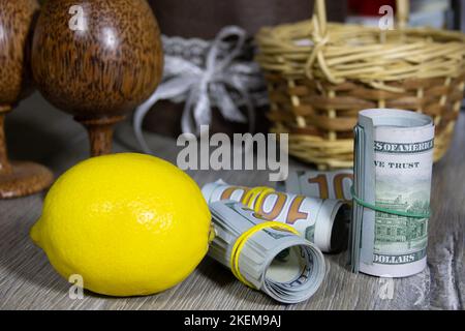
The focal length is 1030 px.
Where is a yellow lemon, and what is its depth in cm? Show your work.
Location: (124, 223)
Edges: (37, 223), (209, 226)
Apparent size = √((209 - 37)² + (226 - 223)²) = 172 px
True size ≈ 6.7 cm
Depth = focal length × true size / apparent size = 1030 × 6.7 / 172 = 40.1 cm
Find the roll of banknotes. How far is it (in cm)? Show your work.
Location: (392, 191)
Edges: (388, 274), (396, 111)
Apparent size = √((396 - 388)² + (274 - 111)²) = 163 px
True size ≈ 6.8 cm
Depth = focal length × true size / apparent size = 1030 × 6.8 / 163 = 43.0 cm
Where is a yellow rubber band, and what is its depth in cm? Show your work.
Location: (244, 240)
Edges: (230, 269), (276, 221)
Apparent size = √((276 - 230)² + (269 - 221)²) = 66 px
True size ≈ 2.7 cm
Depth = focal length × true size / apparent size = 1030 × 2.7 / 66 = 42.1 cm
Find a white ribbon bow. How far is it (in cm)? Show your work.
Location: (206, 87)
Edges: (134, 127), (253, 62)
Apparent size = √((253 - 134)² + (127 - 62)²) = 136 px
True size ≈ 8.4 cm
Depth = focal length × true size / apparent size = 1030 × 8.4 / 136 = 63.6 cm
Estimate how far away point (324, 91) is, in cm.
55.2
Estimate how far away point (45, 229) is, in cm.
41.1
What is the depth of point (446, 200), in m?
0.533
